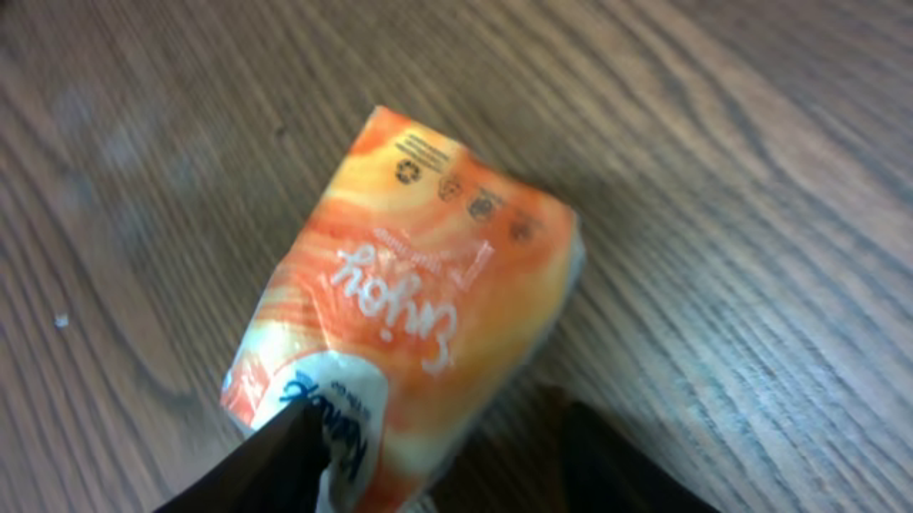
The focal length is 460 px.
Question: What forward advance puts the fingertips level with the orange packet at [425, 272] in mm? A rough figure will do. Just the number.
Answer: 8

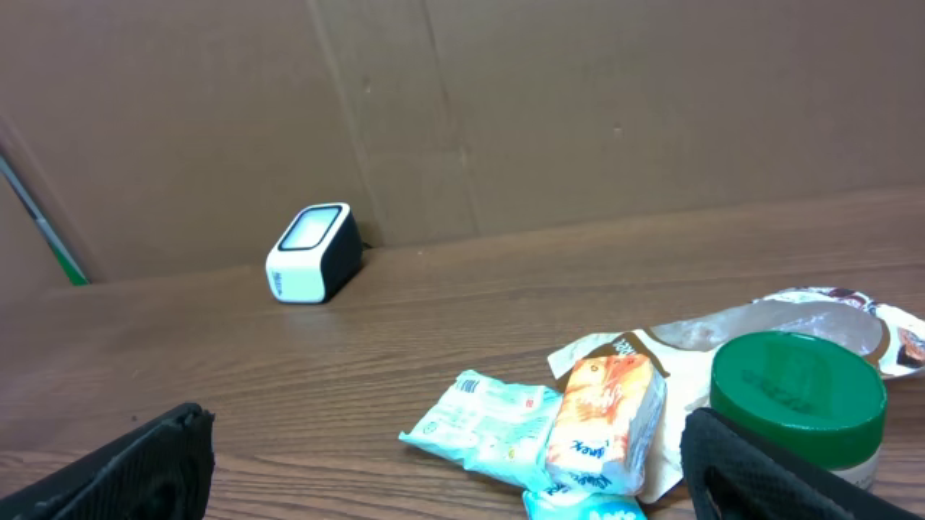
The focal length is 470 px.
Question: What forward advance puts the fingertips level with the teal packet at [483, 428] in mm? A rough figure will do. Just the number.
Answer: 162

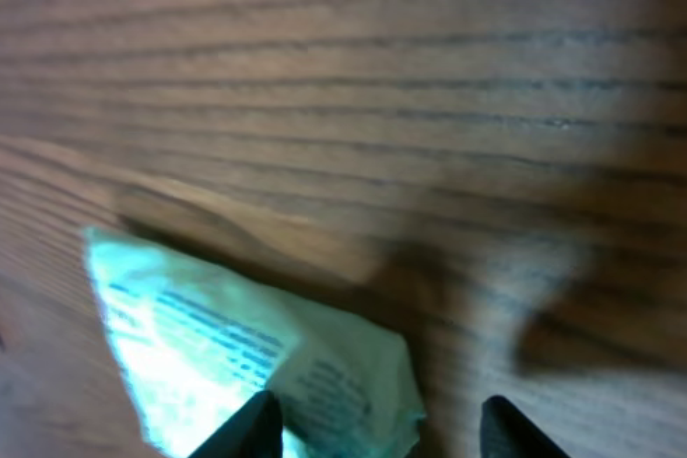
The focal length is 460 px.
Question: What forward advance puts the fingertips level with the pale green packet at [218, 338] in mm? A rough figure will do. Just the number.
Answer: 16

